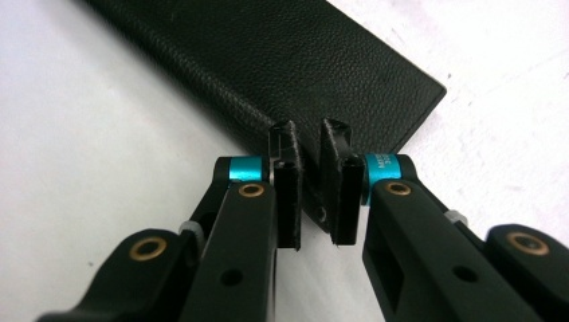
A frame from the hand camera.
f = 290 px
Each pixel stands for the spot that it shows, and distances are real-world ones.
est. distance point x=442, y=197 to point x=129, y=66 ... 16.1 cm
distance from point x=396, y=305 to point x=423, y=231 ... 2.0 cm
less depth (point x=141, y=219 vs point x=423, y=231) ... point x=423, y=231
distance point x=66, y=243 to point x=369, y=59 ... 14.5 cm
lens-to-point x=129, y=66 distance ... 14.0 cm
